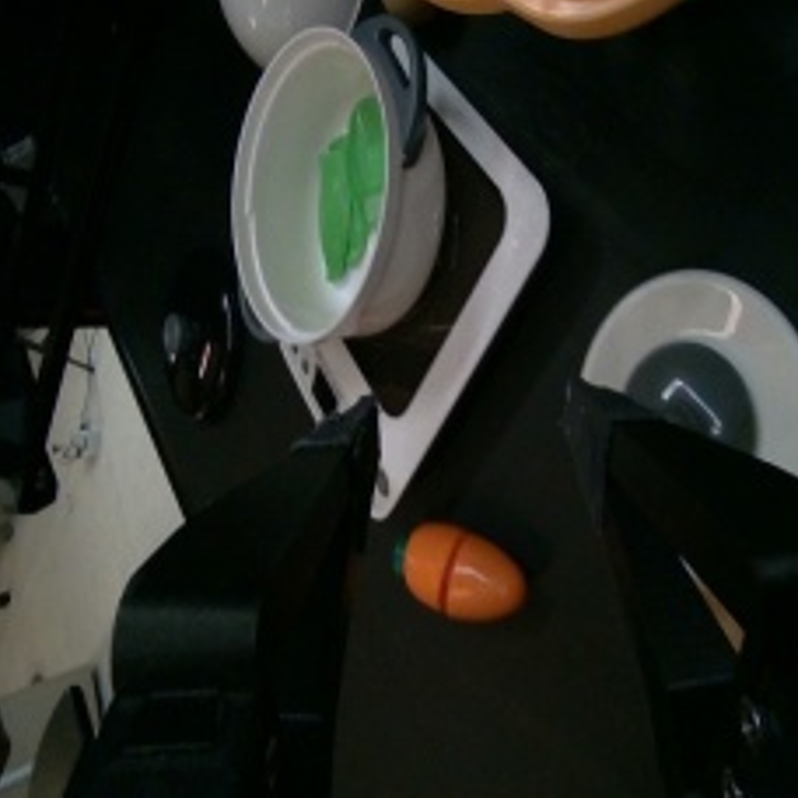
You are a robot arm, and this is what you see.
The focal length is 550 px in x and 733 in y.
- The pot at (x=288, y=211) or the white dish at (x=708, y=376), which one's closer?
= white dish
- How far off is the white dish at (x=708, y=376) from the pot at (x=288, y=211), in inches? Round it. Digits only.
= 9
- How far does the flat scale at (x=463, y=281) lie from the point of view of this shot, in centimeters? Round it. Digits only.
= 28
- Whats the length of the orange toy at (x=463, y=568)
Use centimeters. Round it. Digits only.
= 7
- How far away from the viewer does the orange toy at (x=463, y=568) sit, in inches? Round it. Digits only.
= 11
